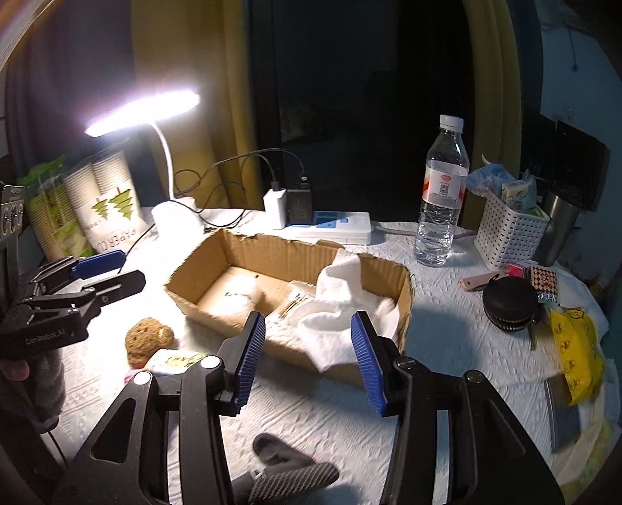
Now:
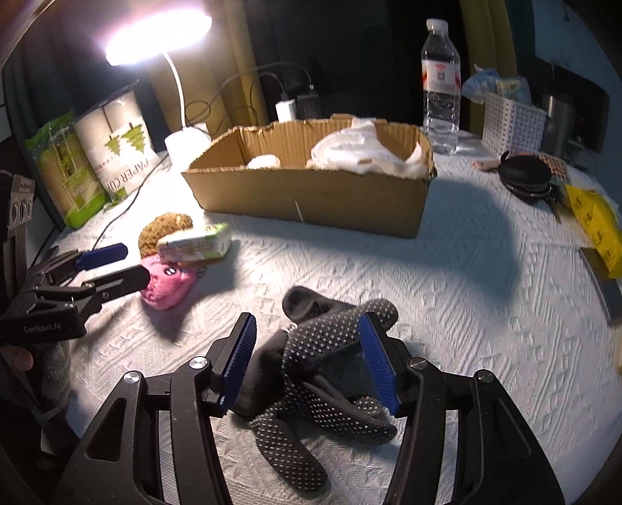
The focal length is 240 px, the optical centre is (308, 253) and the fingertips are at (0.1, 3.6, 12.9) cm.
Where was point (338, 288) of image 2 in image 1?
[298, 435]
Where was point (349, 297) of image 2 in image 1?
[307, 445]
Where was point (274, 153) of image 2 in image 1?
[256, 264]
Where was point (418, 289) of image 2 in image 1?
[367, 442]
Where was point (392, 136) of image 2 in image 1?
[377, 271]
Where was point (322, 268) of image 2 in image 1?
[288, 414]
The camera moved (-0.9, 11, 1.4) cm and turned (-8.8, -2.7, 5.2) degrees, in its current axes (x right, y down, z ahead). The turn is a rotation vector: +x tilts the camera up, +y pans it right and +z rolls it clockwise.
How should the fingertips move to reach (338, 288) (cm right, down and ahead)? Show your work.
In image 1: (298, 435)
Lens distortion: too large to triangulate
Depth ≈ 18.1 cm
Right of the camera = (x - centre x) * depth / focal length = (338 - 308) * 18.1 / 240 = 2.3 cm
Down from the camera = (y - centre y) * depth / focal length = (288 - 253) * 18.1 / 240 = 2.6 cm
Offset = (right, down, depth) - fingertips = (2.3, 2.6, 18.1) - (0.1, 3.6, 12.9) = (2.2, -1.0, 5.2) cm
Between the fingers? no
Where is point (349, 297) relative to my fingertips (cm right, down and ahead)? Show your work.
In image 1: (307, 445)
Lens distortion: too large to triangulate
Depth ≈ 17.4 cm
Right of the camera = (x - centre x) * depth / focal length = (349 - 308) * 17.4 / 240 = 3.0 cm
Down from the camera = (y - centre y) * depth / focal length = (297 - 253) * 17.4 / 240 = 3.2 cm
Offset = (right, down, depth) - fingertips = (3.0, 3.2, 17.4) - (0.1, 3.6, 12.9) = (2.9, -0.4, 4.5) cm
Between the fingers? no
